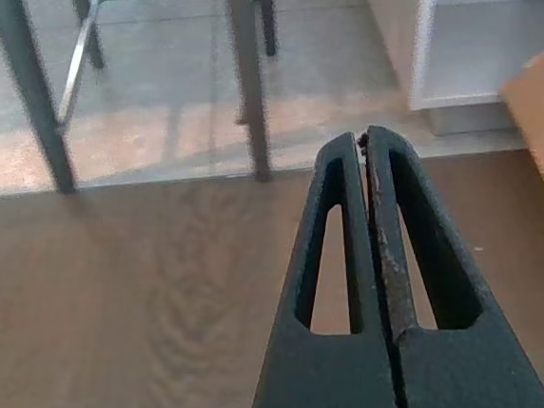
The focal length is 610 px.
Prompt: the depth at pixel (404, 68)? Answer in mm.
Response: Roughly 1035 millimeters

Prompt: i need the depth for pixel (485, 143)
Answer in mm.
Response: Roughly 1101 millimeters

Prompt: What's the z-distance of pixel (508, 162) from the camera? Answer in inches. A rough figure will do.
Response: Roughly 42 inches

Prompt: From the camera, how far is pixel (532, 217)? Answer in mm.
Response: Roughly 967 millimeters

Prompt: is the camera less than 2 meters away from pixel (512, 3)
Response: Yes

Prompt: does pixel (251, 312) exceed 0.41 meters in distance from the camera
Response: Yes

